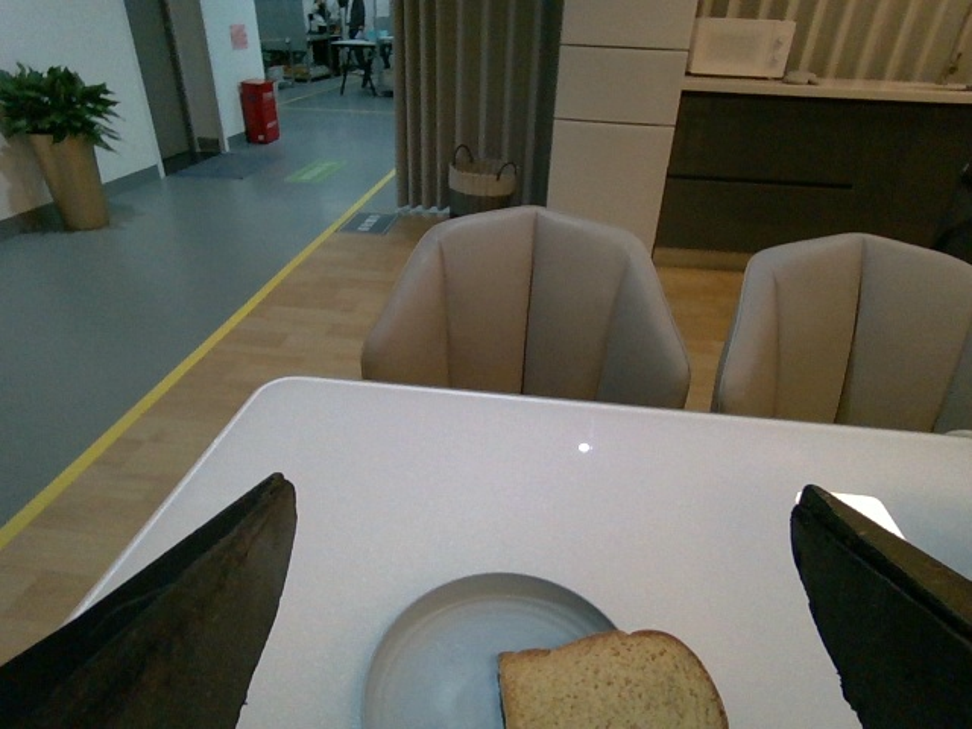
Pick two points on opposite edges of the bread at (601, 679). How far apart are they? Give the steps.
Actual span ≈ 14.3 cm
Edge pixels: (500, 679), (711, 679)
Apparent span = 711 − 500 = 211 px
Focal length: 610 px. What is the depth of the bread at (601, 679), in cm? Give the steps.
Distance = focal length × actual span / apparent span = 610 × 14.3 / 211 = 41.3 cm
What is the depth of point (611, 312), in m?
0.903
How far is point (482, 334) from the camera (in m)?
0.937
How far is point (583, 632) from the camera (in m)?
0.480
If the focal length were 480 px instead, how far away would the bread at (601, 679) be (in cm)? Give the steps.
Distance = focal length × actual span / apparent span = 480 × 14.3 / 211 = 32.5 cm
